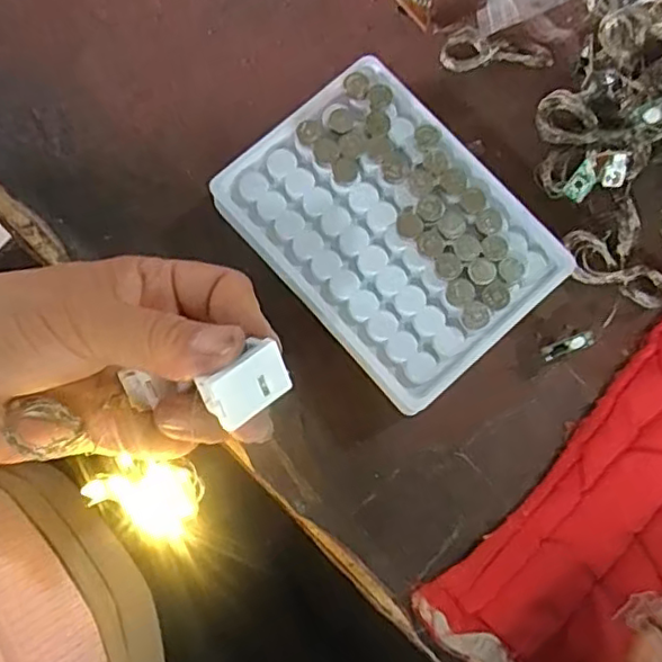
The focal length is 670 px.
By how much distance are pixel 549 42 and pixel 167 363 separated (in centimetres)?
24.5

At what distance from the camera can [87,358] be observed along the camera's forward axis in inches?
8.44

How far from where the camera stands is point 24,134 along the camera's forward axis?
0.318 m

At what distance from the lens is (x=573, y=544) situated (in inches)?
11.00

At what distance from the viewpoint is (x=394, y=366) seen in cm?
27.7

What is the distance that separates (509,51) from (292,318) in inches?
6.46

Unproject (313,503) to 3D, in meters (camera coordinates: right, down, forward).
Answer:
(-0.008, 0.074, 0.289)

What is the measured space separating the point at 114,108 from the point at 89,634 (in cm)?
24.3

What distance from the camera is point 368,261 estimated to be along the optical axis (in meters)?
0.283

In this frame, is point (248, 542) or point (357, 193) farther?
point (248, 542)

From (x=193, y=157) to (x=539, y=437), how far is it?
0.672ft

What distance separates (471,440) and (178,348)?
0.473 ft

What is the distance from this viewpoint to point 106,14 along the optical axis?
13.03 inches

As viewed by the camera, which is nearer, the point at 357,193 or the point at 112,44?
the point at 357,193

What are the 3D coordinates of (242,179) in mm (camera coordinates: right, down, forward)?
(-38, -65, 289)

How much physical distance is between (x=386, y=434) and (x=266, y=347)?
0.336ft

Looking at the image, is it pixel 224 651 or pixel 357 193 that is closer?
pixel 357 193

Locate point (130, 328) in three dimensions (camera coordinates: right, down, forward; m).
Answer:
(-0.064, -0.001, 0.213)

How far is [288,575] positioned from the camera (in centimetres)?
37.3

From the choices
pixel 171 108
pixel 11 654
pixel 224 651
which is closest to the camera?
pixel 11 654

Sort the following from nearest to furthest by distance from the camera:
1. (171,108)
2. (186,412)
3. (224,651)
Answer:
(186,412), (171,108), (224,651)

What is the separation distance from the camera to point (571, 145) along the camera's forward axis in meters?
0.307

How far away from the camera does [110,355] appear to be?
21.5 cm
